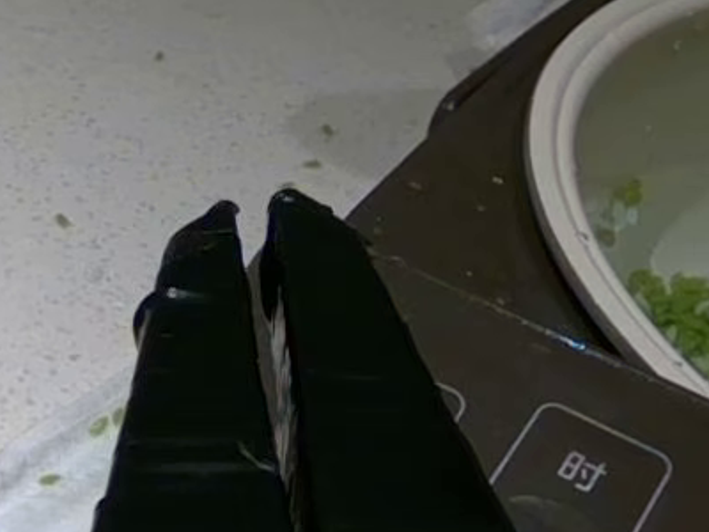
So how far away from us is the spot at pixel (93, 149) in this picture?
~51.5 cm
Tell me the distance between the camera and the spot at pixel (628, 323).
~23.4 cm
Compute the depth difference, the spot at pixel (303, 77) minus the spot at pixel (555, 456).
~42.3 cm
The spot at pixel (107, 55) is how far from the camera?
~57.3 cm
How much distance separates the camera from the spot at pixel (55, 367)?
~41.2 cm
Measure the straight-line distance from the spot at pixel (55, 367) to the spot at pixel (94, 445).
~4.8 cm
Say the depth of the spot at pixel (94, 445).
~37.7 cm
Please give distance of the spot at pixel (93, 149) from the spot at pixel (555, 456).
~39.4 cm
